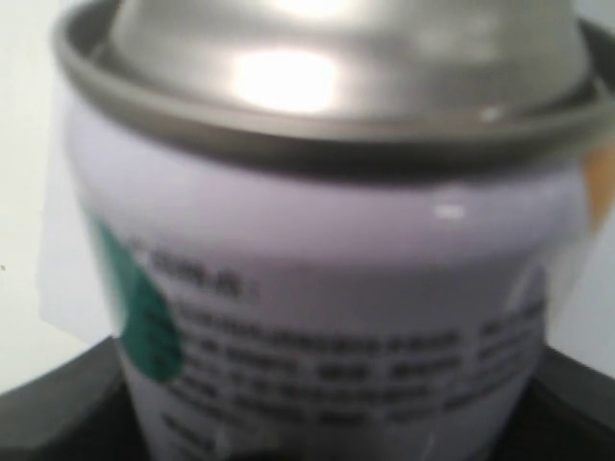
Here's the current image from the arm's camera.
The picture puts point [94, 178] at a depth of sixteen centimetres.
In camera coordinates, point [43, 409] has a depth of six centimetres.
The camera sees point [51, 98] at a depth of sixteen centimetres.
